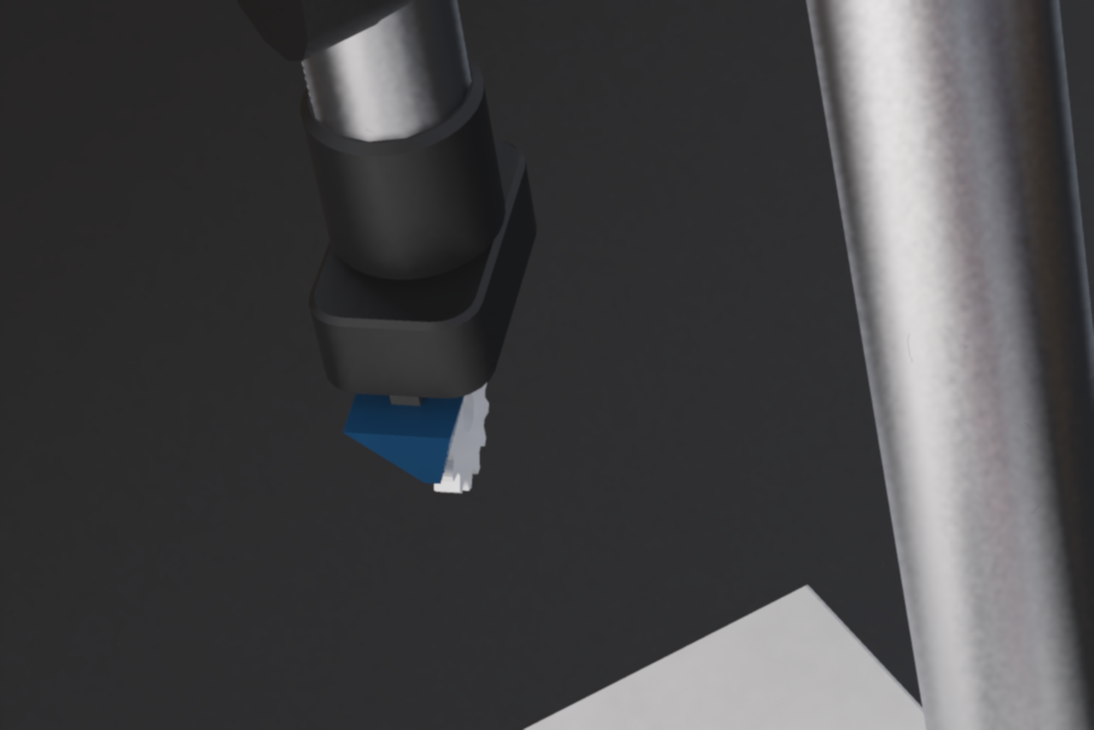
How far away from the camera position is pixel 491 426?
2528 millimetres

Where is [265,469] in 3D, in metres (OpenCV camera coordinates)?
(-0.236, 0.088, 2.540)

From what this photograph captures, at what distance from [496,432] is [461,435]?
1457 millimetres

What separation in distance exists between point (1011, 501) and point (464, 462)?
40.9 centimetres

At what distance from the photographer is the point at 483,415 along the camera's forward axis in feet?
3.590

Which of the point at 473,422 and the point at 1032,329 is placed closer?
the point at 1032,329

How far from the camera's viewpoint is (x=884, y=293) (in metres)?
0.658

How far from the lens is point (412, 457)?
40.29 inches

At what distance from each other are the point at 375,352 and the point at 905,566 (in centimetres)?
31.0

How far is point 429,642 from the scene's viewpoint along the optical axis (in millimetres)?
2342

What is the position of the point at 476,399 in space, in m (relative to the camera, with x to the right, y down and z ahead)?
(-0.025, 0.012, 1.083)

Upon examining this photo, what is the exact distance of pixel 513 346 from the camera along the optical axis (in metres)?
2.606

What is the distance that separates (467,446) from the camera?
3.524 ft

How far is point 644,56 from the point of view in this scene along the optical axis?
2.912 metres

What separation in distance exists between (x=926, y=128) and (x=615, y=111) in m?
2.236

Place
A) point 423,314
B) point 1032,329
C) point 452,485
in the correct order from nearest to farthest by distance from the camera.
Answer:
point 1032,329
point 423,314
point 452,485

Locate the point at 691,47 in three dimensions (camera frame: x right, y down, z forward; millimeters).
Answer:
(138, -304, 2910)

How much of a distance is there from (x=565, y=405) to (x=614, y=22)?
574mm

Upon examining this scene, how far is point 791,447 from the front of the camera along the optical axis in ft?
7.998

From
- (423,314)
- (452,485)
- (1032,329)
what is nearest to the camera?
(1032,329)

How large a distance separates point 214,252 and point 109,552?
15.72 inches

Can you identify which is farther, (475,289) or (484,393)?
(484,393)
